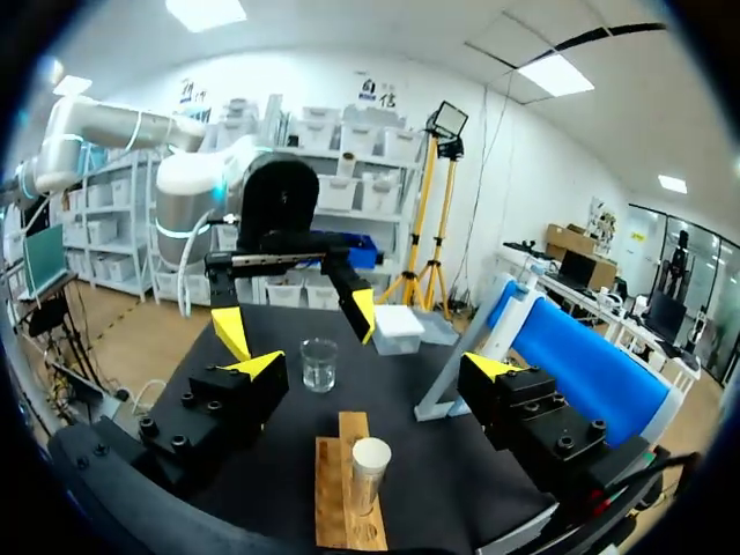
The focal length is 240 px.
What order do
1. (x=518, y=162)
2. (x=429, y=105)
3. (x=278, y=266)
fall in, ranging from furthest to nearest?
(x=518, y=162) > (x=429, y=105) > (x=278, y=266)

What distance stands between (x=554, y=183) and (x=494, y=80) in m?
1.599

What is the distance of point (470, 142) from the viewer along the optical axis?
2179 mm

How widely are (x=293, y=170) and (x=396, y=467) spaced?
388mm

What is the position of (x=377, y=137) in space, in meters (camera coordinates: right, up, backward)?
(0.019, 1.037, -1.692)

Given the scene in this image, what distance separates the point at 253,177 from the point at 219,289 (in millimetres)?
88

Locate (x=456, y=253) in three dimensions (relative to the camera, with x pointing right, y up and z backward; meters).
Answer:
(0.880, 0.187, -2.551)

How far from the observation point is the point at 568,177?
248.9 centimetres

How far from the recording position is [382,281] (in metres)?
2.397

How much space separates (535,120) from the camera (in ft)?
7.138

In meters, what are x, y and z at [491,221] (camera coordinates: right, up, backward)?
(1.337, 0.567, -2.530)

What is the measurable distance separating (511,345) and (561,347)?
2.84 inches

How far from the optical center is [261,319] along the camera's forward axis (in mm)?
603

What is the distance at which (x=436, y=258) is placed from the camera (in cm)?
204.7

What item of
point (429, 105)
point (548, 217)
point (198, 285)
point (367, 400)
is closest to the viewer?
point (367, 400)

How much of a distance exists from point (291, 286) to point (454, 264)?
5.616 feet

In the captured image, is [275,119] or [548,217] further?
[548,217]

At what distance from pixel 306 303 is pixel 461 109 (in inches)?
97.34

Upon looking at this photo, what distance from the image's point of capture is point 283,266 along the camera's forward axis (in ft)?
0.707

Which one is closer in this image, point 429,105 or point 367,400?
point 367,400

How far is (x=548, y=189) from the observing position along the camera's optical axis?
8.216 ft

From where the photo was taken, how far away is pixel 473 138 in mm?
2168
